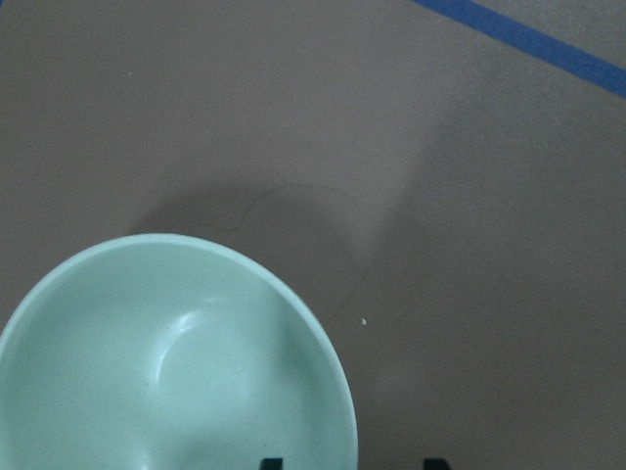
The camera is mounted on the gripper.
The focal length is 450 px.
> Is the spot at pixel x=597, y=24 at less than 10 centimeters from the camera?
nope
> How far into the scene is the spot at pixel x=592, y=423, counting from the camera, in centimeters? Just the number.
18
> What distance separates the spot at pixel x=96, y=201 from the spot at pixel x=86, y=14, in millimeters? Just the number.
91
